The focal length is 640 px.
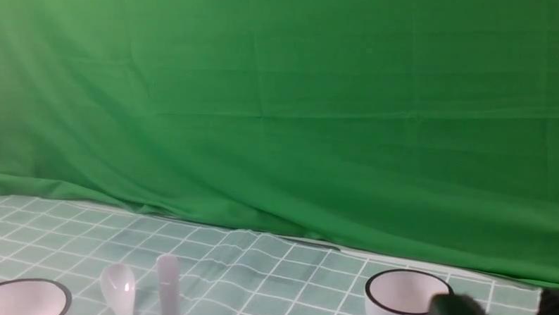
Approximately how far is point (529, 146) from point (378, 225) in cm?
19.6

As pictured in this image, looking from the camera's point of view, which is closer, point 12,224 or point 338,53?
point 338,53

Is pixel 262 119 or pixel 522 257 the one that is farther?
pixel 262 119

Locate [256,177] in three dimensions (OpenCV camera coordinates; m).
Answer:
(-0.030, 0.026, 0.836)

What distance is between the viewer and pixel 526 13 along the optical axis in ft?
2.169

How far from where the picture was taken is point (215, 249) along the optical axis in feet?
2.628

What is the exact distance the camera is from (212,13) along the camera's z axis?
31.99 inches

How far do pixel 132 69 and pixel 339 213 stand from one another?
0.353 m

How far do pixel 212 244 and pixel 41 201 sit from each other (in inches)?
12.44

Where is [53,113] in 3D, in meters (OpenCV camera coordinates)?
(-0.342, -0.066, 0.967)

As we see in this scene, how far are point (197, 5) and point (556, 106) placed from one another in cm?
44.2

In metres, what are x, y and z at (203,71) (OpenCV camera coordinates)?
(-0.100, -0.113, 0.839)

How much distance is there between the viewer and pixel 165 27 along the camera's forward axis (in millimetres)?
850

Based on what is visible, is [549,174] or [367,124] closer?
[549,174]

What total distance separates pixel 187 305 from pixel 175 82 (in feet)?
1.044

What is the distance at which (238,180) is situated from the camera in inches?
33.36

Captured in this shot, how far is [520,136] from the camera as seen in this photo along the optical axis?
694 mm

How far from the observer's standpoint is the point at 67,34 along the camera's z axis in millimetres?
933

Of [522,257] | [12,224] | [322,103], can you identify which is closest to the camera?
[522,257]

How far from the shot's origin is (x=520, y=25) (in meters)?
0.666

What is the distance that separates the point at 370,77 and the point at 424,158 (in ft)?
0.369

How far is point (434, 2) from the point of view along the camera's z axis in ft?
2.279

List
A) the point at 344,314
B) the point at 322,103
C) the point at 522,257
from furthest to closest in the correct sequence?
the point at 322,103, the point at 522,257, the point at 344,314
